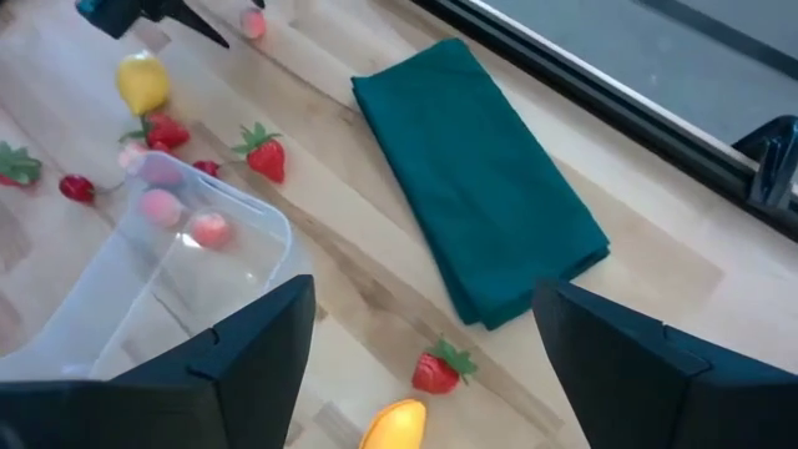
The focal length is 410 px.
- Name the horizontal side of the gripper, as seen in the picture, where the strawberry located at 444,366 is.
= right
- To get the red cherry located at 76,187 over to the strawberry located at 444,366, would it have to go right or left in the image?
= right
- In the photo, compared with the strawberry located at 444,366, is the green cloth located at 514,235 down or up?
= up
- Which way along the left-right axis of the frame is the hand from the green cloth located at 514,235?
= left
